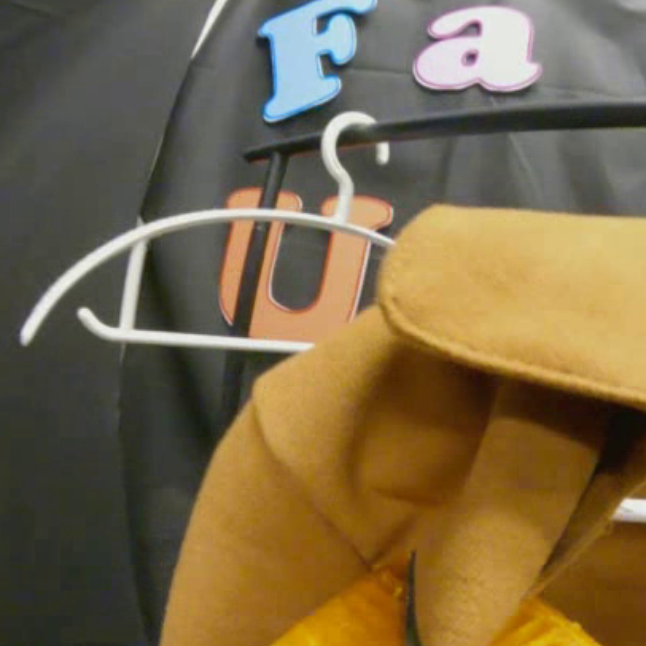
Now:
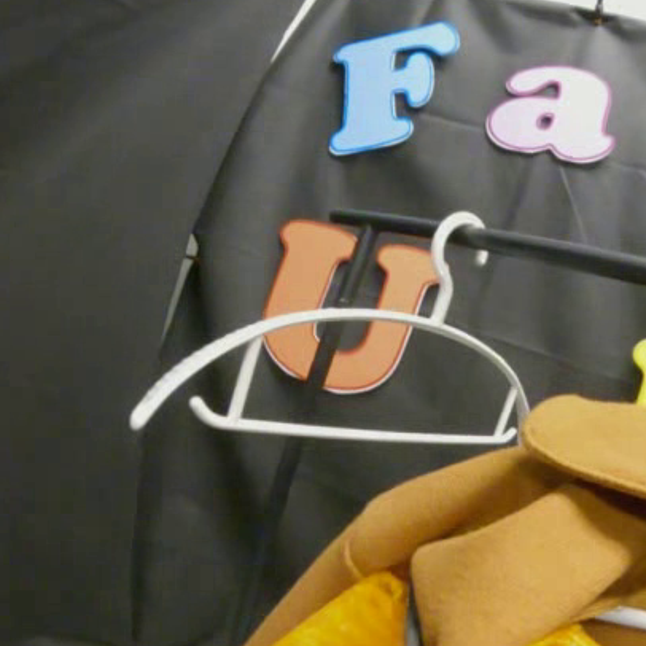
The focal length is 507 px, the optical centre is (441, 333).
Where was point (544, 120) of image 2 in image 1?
[469, 57]
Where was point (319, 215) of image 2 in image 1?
[261, 183]
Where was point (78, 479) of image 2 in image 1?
[65, 480]
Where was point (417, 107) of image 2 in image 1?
[343, 64]
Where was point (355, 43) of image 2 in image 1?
[278, 16]
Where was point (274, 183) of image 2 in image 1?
[215, 159]
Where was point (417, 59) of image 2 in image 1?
[338, 20]
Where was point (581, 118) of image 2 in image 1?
[505, 50]
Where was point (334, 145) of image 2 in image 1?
[268, 113]
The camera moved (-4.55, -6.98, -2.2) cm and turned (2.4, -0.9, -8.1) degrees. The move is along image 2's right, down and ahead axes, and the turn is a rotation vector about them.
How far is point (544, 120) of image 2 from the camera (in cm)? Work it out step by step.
In image 1: (469, 57)
Lens distortion: too large to triangulate
Estimated depth ≈ 78.3 cm
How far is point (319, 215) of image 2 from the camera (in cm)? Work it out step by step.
In image 1: (261, 183)
Lens distortion: too large to triangulate
Estimated depth ≈ 87.0 cm
